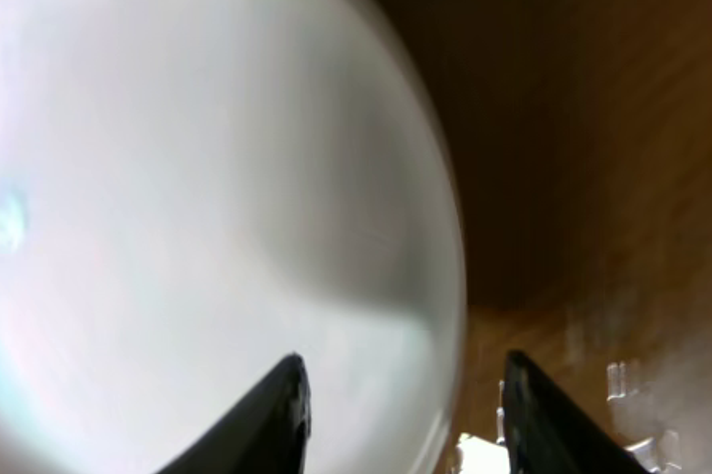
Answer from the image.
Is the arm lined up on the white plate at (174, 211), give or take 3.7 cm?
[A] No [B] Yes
[A]
